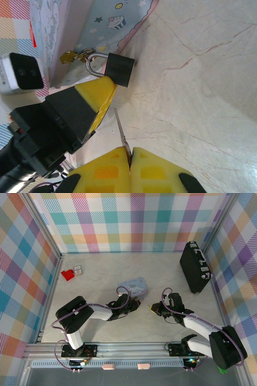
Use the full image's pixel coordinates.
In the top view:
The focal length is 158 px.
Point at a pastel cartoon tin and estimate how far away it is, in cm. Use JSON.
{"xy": [116, 24], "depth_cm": 14.0}
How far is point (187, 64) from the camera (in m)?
0.123
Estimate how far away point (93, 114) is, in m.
0.156
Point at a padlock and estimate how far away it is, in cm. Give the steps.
Pixel: (119, 70)
Edges: (86, 61), (130, 73)
Span in the image = √((130 − 86)² + (73 − 61)²) = 46 px
Physical span ≈ 5.1 cm
Depth = focal length × physical span ÷ span in the image = 158 × 5.1 ÷ 46 = 17.5 cm
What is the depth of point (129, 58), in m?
0.160
